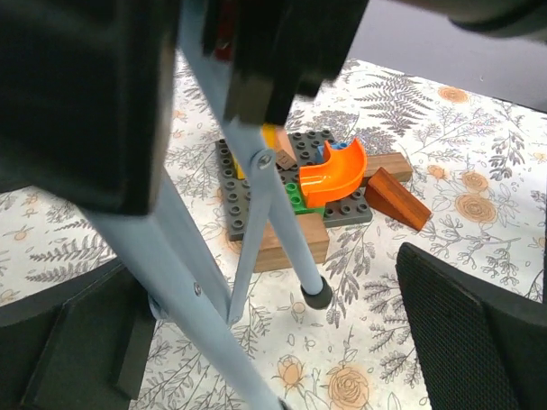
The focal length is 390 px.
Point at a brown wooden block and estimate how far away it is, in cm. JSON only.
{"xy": [396, 198], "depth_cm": 35.4}
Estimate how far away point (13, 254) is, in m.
0.30
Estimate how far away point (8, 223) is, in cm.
32.5
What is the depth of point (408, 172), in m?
0.39
